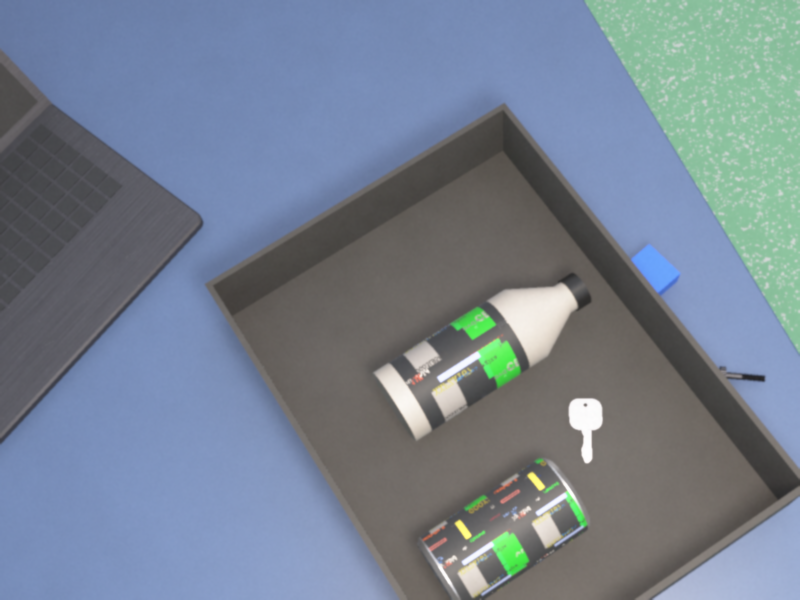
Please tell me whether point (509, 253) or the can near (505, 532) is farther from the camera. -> point (509, 253)
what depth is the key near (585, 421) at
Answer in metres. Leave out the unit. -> 0.920
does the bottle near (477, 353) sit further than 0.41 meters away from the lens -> yes
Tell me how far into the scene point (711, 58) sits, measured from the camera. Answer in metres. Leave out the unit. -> 2.019
